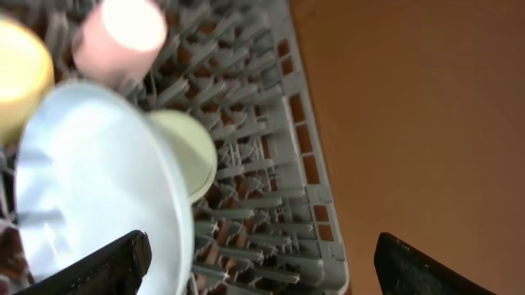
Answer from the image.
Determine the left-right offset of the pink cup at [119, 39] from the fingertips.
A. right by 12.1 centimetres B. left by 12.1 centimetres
B
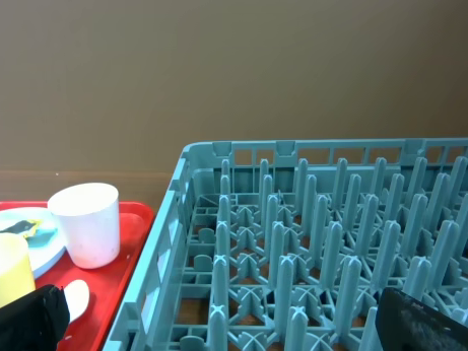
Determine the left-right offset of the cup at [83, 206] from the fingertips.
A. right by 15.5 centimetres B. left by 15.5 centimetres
B
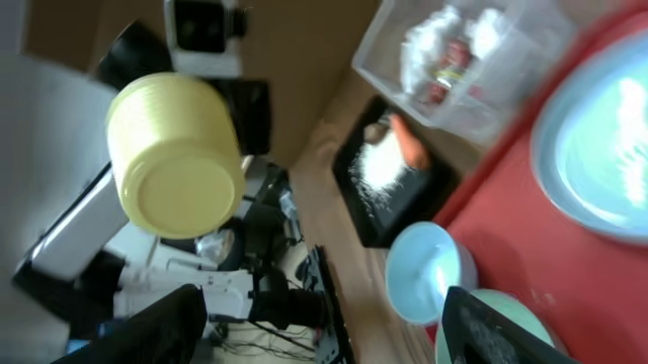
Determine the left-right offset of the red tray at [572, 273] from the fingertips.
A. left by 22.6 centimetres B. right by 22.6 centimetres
B
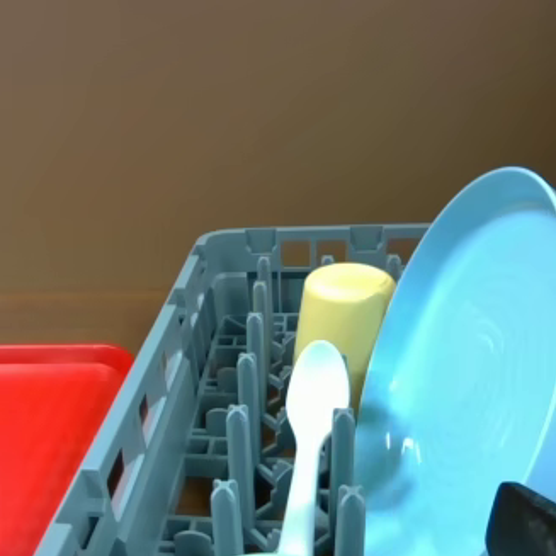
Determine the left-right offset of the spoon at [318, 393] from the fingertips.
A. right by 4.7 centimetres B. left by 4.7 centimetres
A
